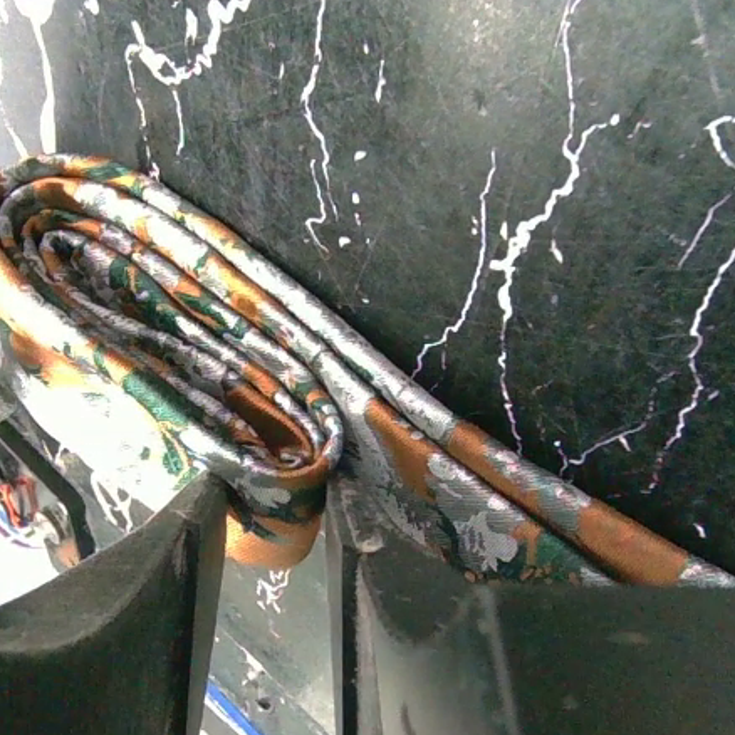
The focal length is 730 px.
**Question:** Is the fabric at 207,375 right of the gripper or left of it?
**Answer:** Left, as far as I can tell.

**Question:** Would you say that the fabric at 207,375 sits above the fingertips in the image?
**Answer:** Yes.

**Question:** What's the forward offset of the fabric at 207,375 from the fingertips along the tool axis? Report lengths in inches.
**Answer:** Roughly 0.7 inches.

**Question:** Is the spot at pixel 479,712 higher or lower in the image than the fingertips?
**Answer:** The spot at pixel 479,712 is lower in the image.

